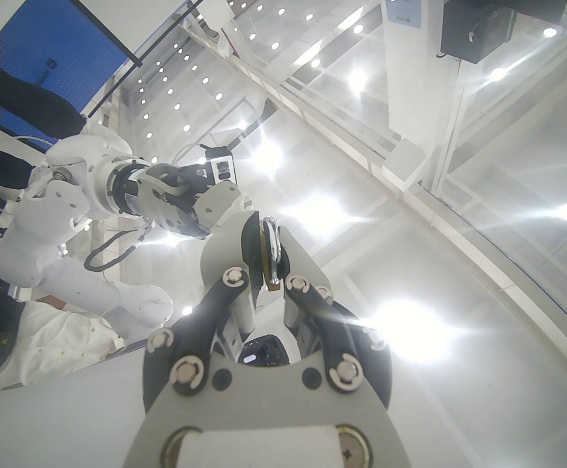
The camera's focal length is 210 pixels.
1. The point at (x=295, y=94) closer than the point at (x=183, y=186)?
no
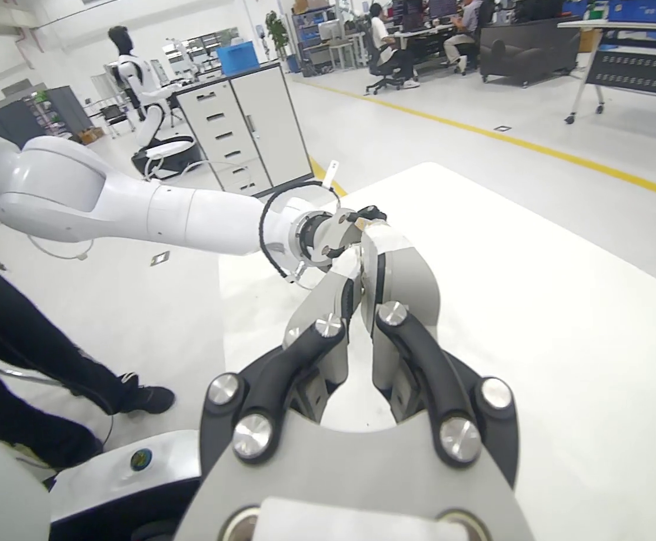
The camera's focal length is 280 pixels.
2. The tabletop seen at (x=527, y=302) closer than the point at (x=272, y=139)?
yes
